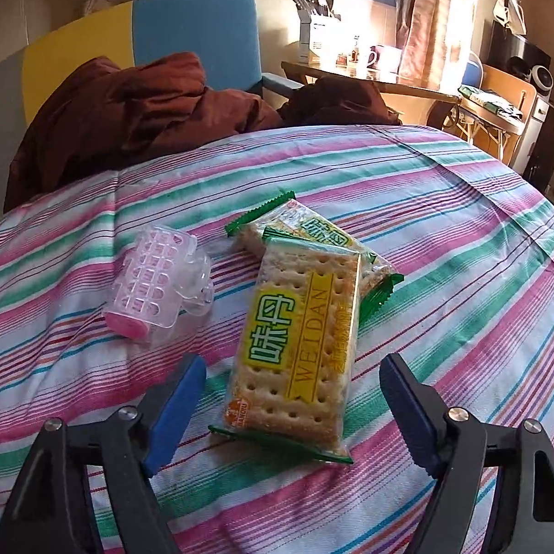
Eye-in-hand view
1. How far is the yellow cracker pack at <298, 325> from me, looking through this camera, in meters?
~0.118 meters
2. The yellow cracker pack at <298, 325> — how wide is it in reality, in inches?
~1.9 inches
